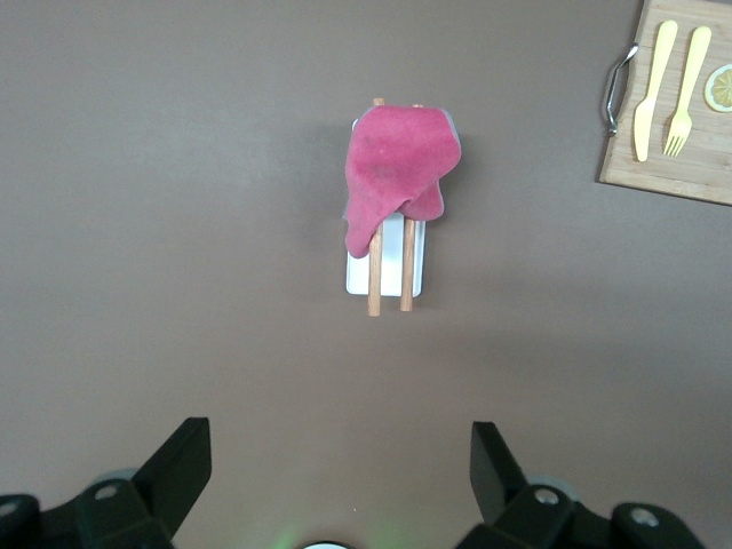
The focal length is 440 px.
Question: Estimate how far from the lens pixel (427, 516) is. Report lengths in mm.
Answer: 698 mm

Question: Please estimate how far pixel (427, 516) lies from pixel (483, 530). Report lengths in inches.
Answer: 27.0 in

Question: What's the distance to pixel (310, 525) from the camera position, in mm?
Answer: 704 mm

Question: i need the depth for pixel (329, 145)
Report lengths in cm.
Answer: 61.0 cm

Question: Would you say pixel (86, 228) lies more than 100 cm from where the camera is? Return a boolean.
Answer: False

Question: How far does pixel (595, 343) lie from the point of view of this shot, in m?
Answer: 0.649 m

